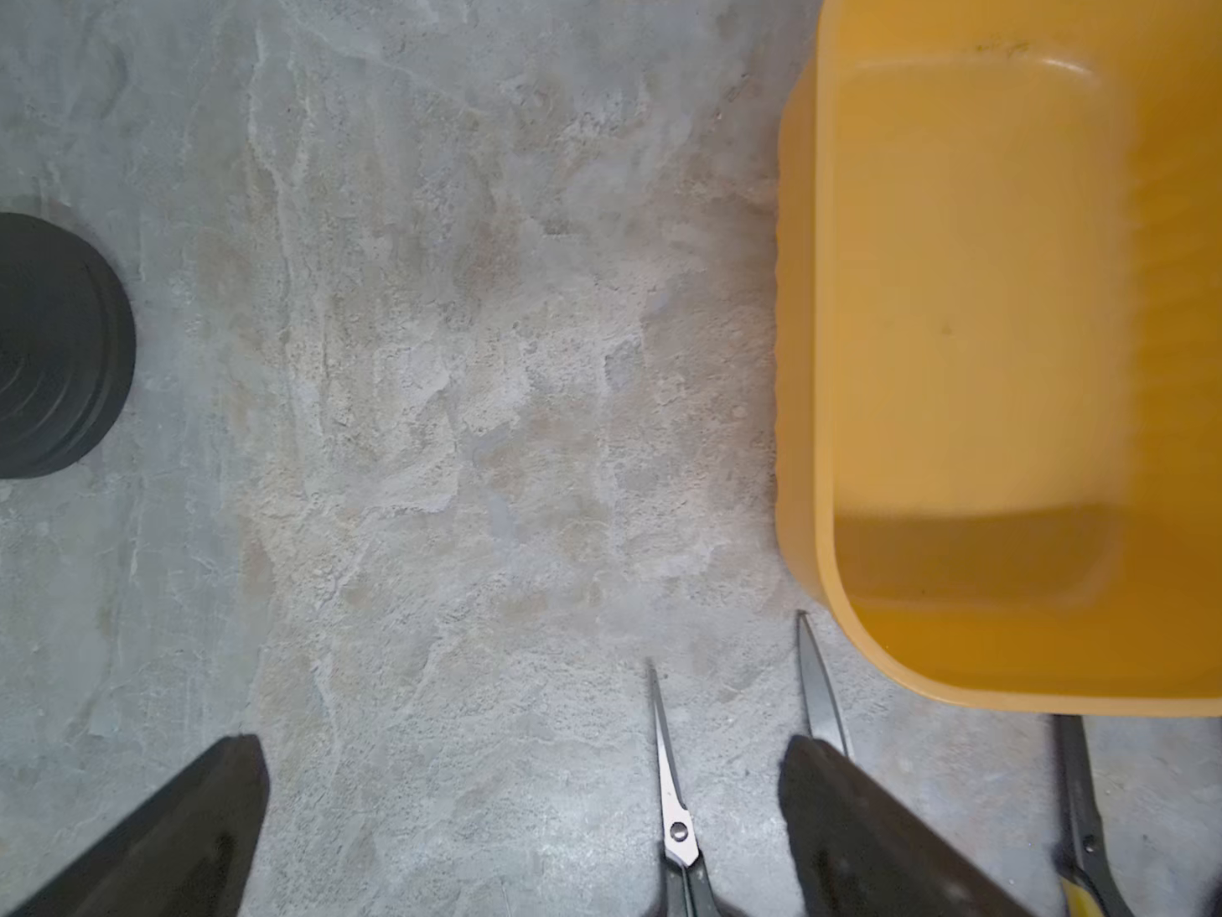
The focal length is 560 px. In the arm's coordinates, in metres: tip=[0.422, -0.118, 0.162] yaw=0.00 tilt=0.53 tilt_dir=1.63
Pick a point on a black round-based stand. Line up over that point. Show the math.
Black round-based stand: at (3, 349)
Where the gripper would land: (541, 578)
Gap right in the image ≈ -0.222 m
Gap up in the image ≈ 0.093 m
Image right, in the arm's axes = (cos(yaw), sin(yaw)) = (cos(0.00), sin(0.00)) = (1.000, 0.000)
Image up, in the arm's axes = (-sin(yaw), cos(yaw)) = (0.000, 1.000)
Move = gap right * image right + gap up * image up = -0.222 * (1.000, 0.000) + 0.093 * (0.000, 1.000) = (-0.222, 0.093) m
New position = tip + move = (0.422, -0.118) + (-0.222, 0.093) = (0.200, -0.025) m
Length of the move = sqrt((-0.222)^2 + 0.093^2) = 0.241 m
Lined up before the move (within 0.02 m)? 0.241 >= 0.02, so no
